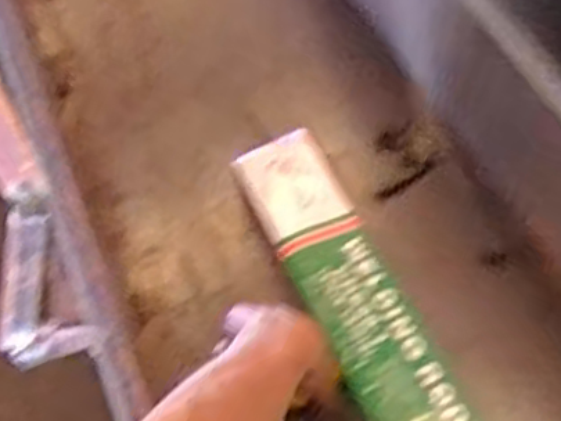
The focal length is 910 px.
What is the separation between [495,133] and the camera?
849 millimetres

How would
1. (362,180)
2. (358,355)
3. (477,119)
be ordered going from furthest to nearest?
(362,180)
(477,119)
(358,355)

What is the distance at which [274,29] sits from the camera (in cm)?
113.8

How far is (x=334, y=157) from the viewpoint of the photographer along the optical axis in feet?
3.245

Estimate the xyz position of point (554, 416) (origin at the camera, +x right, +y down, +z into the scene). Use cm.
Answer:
(23.4, 17.5, 77.2)

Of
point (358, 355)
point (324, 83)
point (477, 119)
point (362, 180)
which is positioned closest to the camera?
point (358, 355)

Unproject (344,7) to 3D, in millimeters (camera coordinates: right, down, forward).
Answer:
(80, -255, 1143)

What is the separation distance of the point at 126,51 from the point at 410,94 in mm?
352

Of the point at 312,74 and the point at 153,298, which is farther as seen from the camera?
the point at 312,74

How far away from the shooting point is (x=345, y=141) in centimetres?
100.9

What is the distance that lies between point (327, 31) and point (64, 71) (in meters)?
0.324

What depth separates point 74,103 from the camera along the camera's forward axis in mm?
1059

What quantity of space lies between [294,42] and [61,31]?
0.292 meters

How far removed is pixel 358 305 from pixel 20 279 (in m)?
0.423

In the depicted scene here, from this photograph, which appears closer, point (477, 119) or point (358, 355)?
point (358, 355)

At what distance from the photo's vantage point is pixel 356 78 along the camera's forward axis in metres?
1.077

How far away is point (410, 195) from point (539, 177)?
0.552ft

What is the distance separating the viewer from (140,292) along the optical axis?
88.7 centimetres

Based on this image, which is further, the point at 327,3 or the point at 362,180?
the point at 327,3

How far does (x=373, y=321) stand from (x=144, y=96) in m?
0.462

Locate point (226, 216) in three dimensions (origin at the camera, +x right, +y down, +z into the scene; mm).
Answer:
(-56, 6, 932)

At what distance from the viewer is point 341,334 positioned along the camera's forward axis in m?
0.769

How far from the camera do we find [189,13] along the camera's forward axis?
3.821 ft
